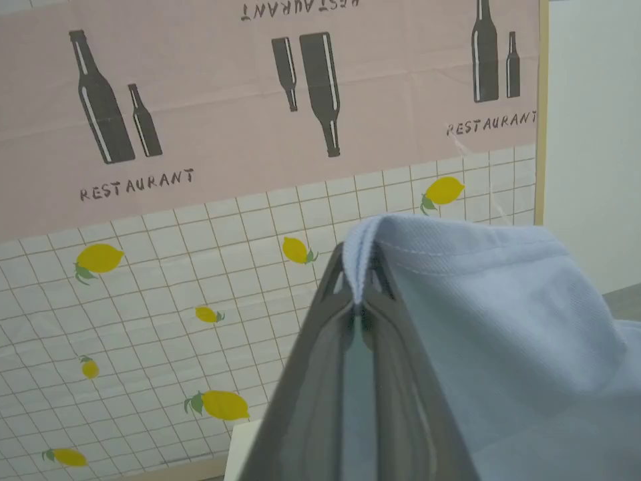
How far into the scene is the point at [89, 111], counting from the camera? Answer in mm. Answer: 454 mm
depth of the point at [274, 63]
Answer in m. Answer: 0.456 m
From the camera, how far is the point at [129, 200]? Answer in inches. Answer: 19.7 in
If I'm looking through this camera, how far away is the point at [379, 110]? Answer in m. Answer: 0.491 m
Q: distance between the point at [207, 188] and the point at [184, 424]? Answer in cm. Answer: 47.5 cm
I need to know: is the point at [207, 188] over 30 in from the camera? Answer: no
